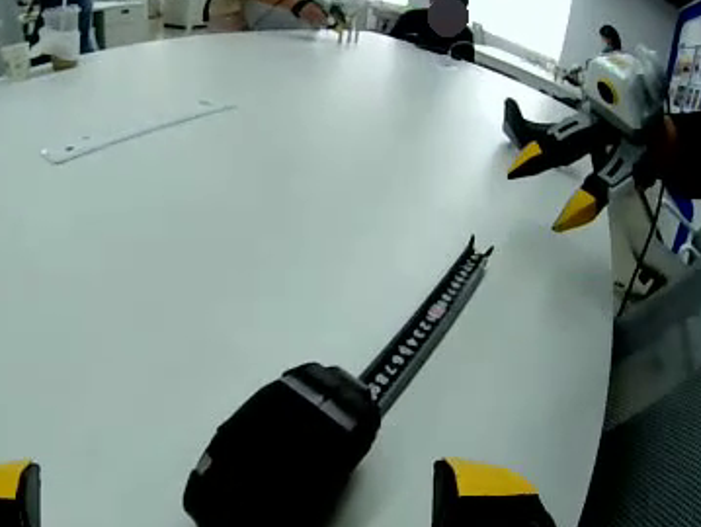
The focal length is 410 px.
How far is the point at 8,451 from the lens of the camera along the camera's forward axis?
0.145 metres

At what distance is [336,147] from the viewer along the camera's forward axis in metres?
0.532

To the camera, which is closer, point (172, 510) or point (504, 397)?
point (172, 510)

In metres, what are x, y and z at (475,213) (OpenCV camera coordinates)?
(0.151, -0.058, 0.477)

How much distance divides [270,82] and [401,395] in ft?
2.201

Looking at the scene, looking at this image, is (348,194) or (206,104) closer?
(348,194)

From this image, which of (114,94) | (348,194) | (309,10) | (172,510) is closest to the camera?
(172,510)

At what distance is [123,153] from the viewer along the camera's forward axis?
0.416 metres

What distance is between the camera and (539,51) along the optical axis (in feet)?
14.013

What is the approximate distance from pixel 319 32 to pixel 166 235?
1508mm

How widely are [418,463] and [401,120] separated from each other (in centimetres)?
60.5

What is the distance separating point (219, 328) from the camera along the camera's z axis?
257 millimetres

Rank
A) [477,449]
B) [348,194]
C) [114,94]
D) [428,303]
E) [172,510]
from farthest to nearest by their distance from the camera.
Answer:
[114,94] > [348,194] > [428,303] > [477,449] > [172,510]

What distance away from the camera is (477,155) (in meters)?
0.644

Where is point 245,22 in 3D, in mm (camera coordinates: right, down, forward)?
(-344, -911, 1328)

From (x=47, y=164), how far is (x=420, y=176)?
454mm

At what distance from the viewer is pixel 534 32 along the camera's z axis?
13.733 ft

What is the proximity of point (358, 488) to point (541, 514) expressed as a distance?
135 mm

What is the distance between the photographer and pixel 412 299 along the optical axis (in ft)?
1.078

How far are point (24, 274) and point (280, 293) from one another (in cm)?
20.2

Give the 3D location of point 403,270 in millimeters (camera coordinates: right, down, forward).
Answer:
(46, 6, 355)

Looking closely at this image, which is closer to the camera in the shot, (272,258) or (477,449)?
(477,449)

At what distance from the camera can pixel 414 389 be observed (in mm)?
258
